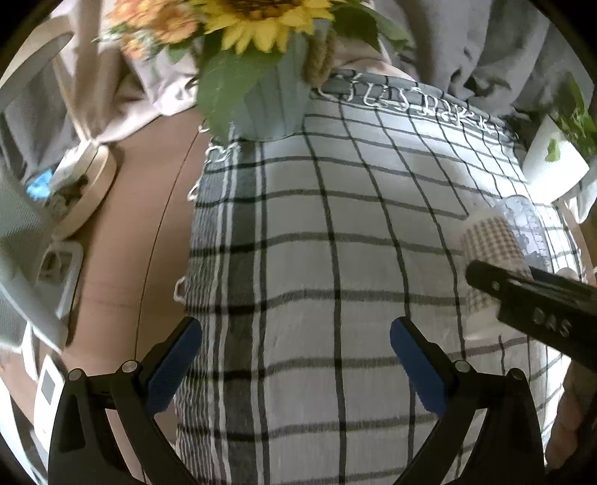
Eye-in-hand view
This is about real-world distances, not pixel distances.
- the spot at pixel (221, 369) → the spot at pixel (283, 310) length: 67 millimeters
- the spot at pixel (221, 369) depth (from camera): 152 millimeters
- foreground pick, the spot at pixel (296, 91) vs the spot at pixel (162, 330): the spot at pixel (162, 330)
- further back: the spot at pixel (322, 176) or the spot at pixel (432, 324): the spot at pixel (322, 176)
